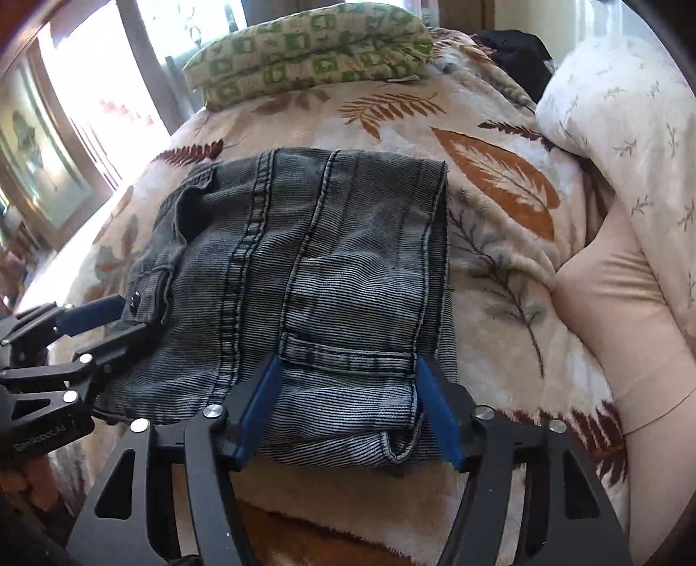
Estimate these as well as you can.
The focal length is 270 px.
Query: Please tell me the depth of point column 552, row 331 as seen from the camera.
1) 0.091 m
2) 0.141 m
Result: 2) 0.141 m
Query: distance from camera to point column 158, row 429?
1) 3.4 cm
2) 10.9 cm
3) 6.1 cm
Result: 3) 6.1 cm
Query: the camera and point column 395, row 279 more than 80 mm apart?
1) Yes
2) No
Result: 1) Yes
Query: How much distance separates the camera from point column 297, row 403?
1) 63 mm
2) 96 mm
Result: 2) 96 mm
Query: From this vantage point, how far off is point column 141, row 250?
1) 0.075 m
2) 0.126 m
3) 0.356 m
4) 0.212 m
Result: 4) 0.212 m
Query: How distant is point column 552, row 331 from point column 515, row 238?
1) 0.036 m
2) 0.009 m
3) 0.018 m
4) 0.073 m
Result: 4) 0.073 m
